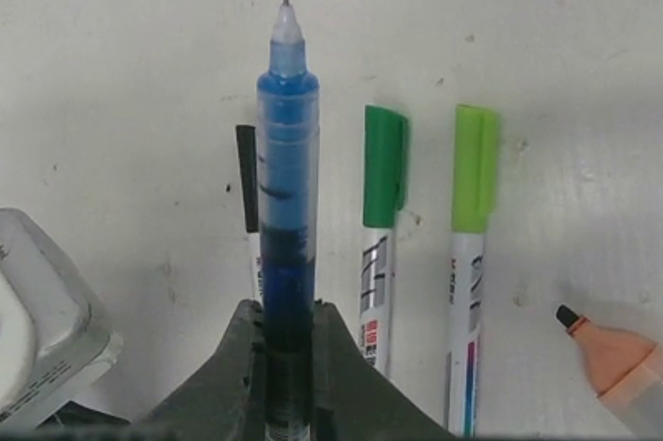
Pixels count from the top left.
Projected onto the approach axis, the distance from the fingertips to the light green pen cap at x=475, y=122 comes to 7.8 cm.
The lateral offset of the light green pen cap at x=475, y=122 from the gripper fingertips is 5.7 cm to the right.
